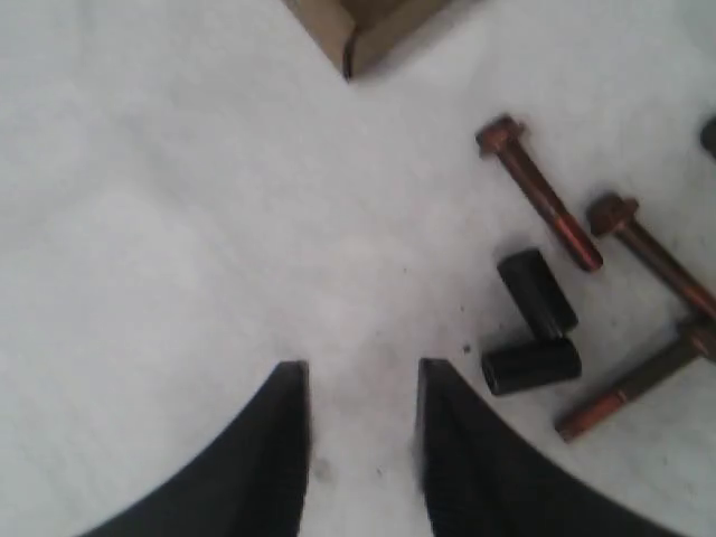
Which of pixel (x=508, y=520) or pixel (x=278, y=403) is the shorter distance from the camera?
Pixel (x=508, y=520)
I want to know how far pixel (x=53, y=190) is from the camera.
Around 9.6 inches
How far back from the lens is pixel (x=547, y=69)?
Around 9.9 inches
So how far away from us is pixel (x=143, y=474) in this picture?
Around 9.6 inches
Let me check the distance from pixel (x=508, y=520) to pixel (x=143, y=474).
Around 8.8 inches
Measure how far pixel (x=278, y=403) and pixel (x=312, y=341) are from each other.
Around 6.1 inches
